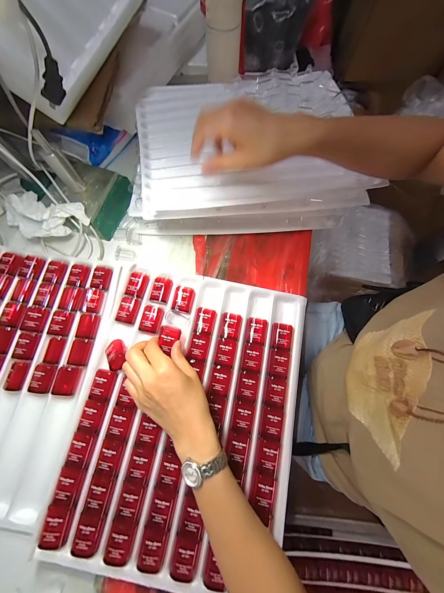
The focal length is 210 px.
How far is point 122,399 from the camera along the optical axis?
0.30 m

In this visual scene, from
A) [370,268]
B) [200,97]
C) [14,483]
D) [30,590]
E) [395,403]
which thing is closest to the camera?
[395,403]

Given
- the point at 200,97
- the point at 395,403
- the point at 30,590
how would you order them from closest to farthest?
1. the point at 395,403
2. the point at 30,590
3. the point at 200,97

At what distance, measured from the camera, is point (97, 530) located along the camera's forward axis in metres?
0.26

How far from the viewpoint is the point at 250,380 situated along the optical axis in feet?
1.02

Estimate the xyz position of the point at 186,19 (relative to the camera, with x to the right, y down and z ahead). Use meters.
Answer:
(-0.076, -0.590, 0.456)

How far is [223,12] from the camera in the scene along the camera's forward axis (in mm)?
359

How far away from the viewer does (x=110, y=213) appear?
414 mm

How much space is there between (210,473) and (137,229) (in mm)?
406

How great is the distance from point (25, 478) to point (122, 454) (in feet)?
0.63

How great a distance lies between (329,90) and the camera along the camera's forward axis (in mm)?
403

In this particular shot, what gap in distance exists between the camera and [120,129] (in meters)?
0.45

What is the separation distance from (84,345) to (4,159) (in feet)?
1.17

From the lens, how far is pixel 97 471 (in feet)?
0.90

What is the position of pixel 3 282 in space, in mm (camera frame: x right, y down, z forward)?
(-376, -24, 366)

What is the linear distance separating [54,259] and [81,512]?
1.252 ft

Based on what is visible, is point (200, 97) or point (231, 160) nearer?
point (231, 160)

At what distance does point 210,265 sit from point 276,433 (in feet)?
0.96

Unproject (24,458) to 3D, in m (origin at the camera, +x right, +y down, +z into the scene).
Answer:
(-0.323, 0.265, 0.349)

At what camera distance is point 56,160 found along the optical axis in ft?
1.09

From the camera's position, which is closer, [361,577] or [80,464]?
[80,464]

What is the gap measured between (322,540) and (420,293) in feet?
1.92

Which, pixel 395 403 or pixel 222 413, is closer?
pixel 395 403
